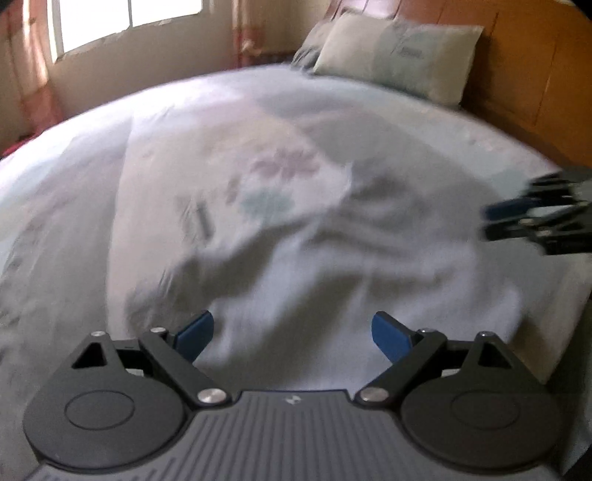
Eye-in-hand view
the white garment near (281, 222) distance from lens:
0.334 meters
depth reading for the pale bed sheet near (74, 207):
0.354 meters
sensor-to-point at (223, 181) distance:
0.401 meters
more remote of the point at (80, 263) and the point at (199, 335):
The point at (80, 263)
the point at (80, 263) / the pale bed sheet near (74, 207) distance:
0.162 meters
